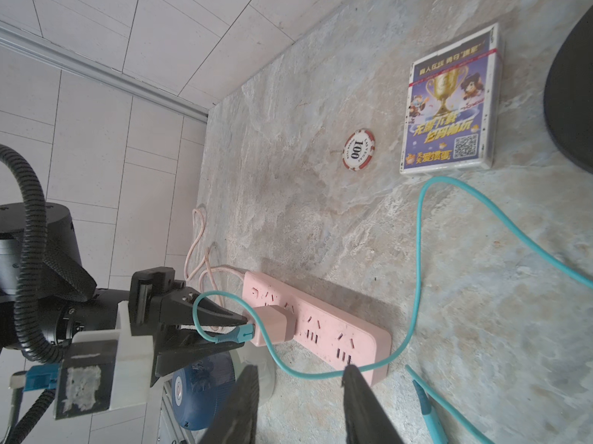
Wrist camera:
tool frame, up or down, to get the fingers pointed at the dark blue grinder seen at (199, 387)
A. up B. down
B.
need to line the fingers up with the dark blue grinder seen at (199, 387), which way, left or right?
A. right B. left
B.
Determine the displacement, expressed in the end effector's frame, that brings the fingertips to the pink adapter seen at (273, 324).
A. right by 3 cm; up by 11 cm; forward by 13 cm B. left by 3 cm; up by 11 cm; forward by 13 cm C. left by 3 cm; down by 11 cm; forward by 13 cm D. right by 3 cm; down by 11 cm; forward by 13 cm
C.
